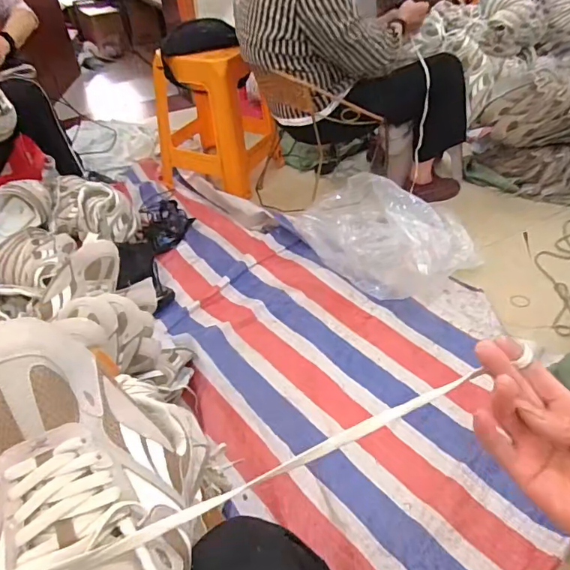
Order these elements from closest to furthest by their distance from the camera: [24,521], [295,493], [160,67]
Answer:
[24,521]
[295,493]
[160,67]

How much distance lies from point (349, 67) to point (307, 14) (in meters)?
0.166

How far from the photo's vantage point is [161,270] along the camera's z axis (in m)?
1.373

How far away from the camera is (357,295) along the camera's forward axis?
125.8 cm

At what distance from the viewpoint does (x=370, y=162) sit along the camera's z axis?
73.29 inches

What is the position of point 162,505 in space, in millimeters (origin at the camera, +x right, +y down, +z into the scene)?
(-87, 155, 328)

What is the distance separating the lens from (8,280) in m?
1.238

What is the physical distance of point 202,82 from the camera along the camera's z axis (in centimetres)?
141.0

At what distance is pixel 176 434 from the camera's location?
43.0 centimetres

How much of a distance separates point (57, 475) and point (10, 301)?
2.233 ft

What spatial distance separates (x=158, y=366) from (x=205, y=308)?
1.078 feet

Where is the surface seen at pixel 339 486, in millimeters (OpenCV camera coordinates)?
(103, 383, 885)

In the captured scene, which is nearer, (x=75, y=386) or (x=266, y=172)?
(x=75, y=386)

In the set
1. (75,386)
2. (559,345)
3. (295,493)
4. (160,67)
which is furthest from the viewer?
(160,67)

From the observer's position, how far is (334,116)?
131.7 cm

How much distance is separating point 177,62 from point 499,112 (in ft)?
3.380

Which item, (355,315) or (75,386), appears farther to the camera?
(355,315)

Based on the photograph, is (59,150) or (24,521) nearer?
(24,521)

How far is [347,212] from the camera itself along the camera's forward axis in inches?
53.53

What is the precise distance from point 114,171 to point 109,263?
95.0 centimetres

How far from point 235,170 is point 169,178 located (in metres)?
0.294

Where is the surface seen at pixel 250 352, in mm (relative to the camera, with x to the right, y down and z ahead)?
(-84, 166, 1140)

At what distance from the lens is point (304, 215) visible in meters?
1.435
